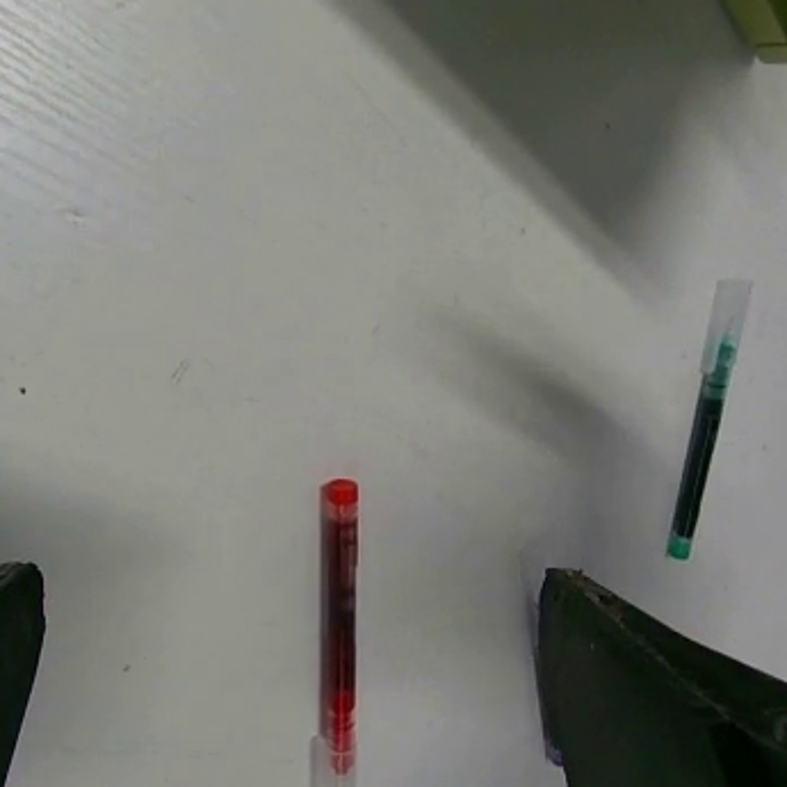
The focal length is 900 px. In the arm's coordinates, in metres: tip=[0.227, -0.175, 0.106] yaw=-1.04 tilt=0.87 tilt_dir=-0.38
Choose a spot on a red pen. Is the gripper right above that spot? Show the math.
Red pen: pixel (331, 763)
Spot straight below the gripper: (31, 444)
Error right in the image ≈ 0.096 m
Error up in the image ≈ -0.147 m
Image right, in the arm's axes = (cos(yaw), sin(yaw)) = (cos(-1.04), sin(-1.04)) = (0.506, -0.862)
Image up, in the arm's axes = (-sin(yaw), cos(yaw)) = (0.862, 0.506)
Move = error right * image right + error up * image up = 0.096 * (0.506, -0.862) + (-0.147) * (0.862, 0.506) = (-0.078, -0.157) m
Goal = tip + move = (0.227, -0.175) + (-0.078, -0.157) = (0.149, -0.332) m
Distance to move = sqrt((-0.078)^2 + (-0.157)^2) = 0.175 m
Lined up (within 0.02 m)? 0.175 >= 0.02, so no
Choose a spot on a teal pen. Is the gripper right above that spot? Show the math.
Teal pen: pixel (733, 293)
Spot straight below the gripper: (31, 444)
Error right in the image ≈ 0.338 m
Error up in the image ≈ -0.006 m (measured in the arm's xy plane; from this camera angle, the point appears above the landing spot)
Image right, in the arm's axes = (cos(yaw), sin(yaw)) = (cos(-1.04), sin(-1.04)) = (0.506, -0.862)
Image up, in the arm's axes = (-sin(yaw), cos(yaw)) = (0.862, 0.506)
Move = error right * image right + error up * image up = 0.338 * (0.506, -0.862) + (-0.006) * (0.862, 0.506) = (0.166, -0.294) m
Goal = tip + move = (0.227, -0.175) + (0.166, -0.294) = (0.393, -0.469) m
Distance to move = sqrt(0.166^2 + (-0.294)^2) = 0.338 m
Lined up (within 0.02 m)? 0.338 >= 0.02, so no
